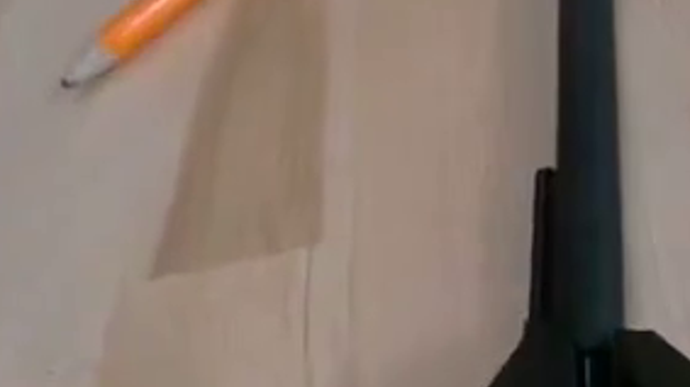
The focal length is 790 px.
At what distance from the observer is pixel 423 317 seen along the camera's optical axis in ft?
0.285

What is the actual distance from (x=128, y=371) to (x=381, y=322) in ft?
0.098

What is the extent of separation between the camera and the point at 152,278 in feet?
0.335

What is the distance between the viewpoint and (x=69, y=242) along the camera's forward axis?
11.0 cm

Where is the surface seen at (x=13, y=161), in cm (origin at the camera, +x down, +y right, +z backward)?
(-0.4, -4.4, -12.0)

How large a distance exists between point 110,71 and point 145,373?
4.8 cm

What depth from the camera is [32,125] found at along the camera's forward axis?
123 mm

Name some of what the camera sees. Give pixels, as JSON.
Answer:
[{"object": "black pen", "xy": [583, 69]}]

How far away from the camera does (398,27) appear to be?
109 millimetres

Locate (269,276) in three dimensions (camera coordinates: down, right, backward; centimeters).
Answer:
(1.0, -0.8, -9.7)

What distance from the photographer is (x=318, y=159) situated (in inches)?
4.04

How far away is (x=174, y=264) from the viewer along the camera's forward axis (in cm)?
10.2

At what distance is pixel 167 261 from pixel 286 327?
19mm

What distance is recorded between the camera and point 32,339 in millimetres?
104
